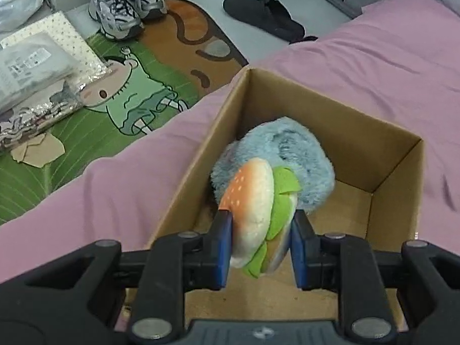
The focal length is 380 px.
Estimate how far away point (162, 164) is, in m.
0.32
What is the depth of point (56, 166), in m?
0.76
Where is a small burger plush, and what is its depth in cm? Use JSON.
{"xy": [259, 198], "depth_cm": 13.8}
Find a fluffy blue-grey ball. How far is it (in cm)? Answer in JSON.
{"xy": [281, 141], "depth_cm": 28.1}
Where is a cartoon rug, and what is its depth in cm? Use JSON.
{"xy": [181, 57], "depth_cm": 105.1}
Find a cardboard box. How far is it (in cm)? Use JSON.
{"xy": [377, 159], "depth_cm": 30.7}
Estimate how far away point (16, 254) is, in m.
0.25
